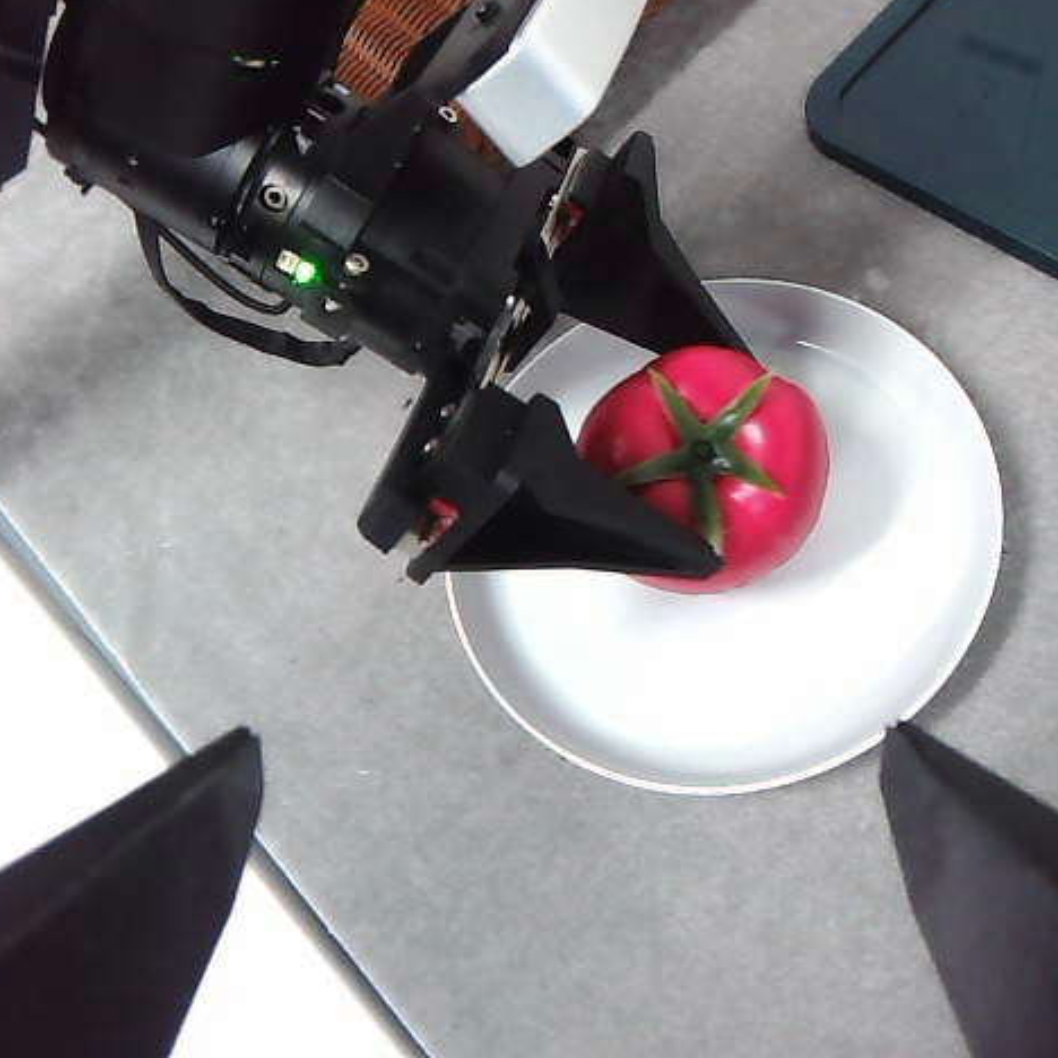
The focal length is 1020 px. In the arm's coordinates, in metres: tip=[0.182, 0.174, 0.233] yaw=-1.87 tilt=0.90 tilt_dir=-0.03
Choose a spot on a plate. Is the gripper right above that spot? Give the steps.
Plate: at (767, 683)
Going straight down, the gripper lands at: (790, 936)
Gap right in the picture ≈ 0.000 m
Gap up in the picture ≈ 0.073 m
Picture right, in the arm's axes = (cos(yaw), sin(yaw)) = (cos(-1.87), sin(-1.87)) = (-0.295, -0.956)
Picture up, in the arm's axes = (-sin(yaw), cos(yaw)) = (0.956, -0.295)
Move = gap right * picture right + gap up * picture up = 0.000 * (-0.295, -0.956) + 0.073 * (0.956, -0.295) = (0.070, -0.022) m
Goal = tip + move = (0.182, 0.174) + (0.070, -0.022) = (0.252, 0.152) m
Distance to move = sqrt(0.070^2 + (-0.022)^2) = 0.073 m
Lined up (within 0.02 m)? 0.073 >= 0.02, so no
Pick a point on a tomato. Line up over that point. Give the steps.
Tomato: at (706, 435)
Going straight down, the gripper lands at: (790, 936)
Gap right in the picture ≈ -0.002 m
Gap up in the picture ≈ 0.122 m
Picture right, in the arm's axes = (cos(yaw), sin(yaw)) = (cos(-1.87), sin(-1.87)) = (-0.295, -0.956)
Picture up, in the arm's axes = (-sin(yaw), cos(yaw)) = (0.956, -0.295)
Move = gap right * picture right + gap up * picture up = -0.002 * (-0.295, -0.956) + 0.122 * (0.956, -0.295) = (0.117, -0.034) m
Goal = tip + move = (0.182, 0.174) + (0.117, -0.034) = (0.299, 0.140) m
Distance to move = sqrt(0.117^2 + (-0.034)^2) = 0.122 m
Lined up already (within 0.02 m)? 0.122 >= 0.02, so no
